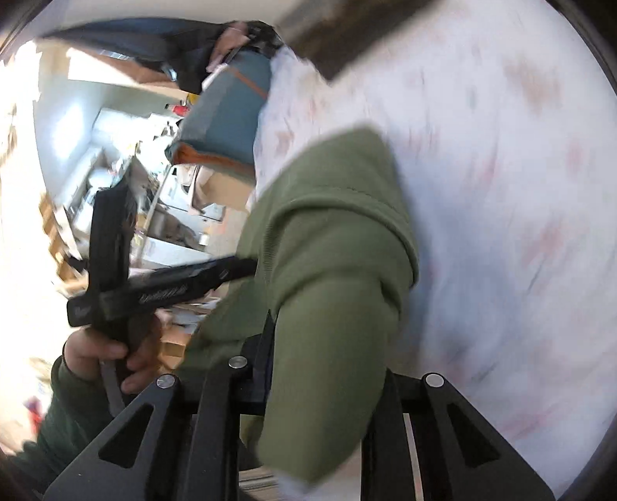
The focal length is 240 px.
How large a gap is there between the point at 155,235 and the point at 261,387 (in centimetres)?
259.8

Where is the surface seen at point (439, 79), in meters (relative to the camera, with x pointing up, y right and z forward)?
(0.190, 0.147, 0.185)

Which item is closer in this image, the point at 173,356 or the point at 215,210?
the point at 173,356

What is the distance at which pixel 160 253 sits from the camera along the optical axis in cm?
202.5

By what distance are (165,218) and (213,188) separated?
1941 millimetres

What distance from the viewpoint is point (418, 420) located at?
0.062 m

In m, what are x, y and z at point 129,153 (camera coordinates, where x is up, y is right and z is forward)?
(1.206, -2.159, 2.120)

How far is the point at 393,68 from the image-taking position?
24.6 cm

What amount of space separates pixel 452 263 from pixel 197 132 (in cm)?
49.7

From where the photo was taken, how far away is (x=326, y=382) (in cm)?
6.4

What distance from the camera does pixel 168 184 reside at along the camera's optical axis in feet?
7.547

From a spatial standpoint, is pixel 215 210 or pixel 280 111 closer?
pixel 280 111

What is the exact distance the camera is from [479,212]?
14.0cm

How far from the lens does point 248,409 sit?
0.214 ft

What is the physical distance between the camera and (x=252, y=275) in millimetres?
199

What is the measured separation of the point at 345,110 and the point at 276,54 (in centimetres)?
98.6

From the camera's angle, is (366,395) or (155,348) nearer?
(366,395)

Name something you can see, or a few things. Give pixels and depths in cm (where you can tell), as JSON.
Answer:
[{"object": "sheet", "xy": [504, 230], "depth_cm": 12.0}, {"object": "green pants", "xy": [332, 308]}]
